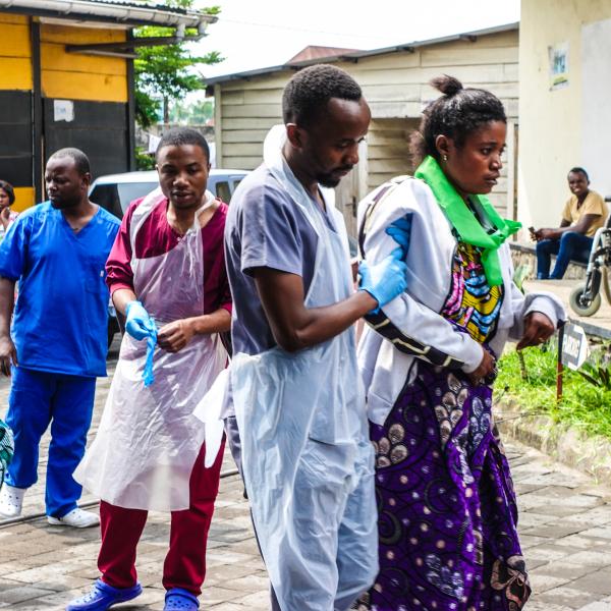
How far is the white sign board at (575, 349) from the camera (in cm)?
727.3
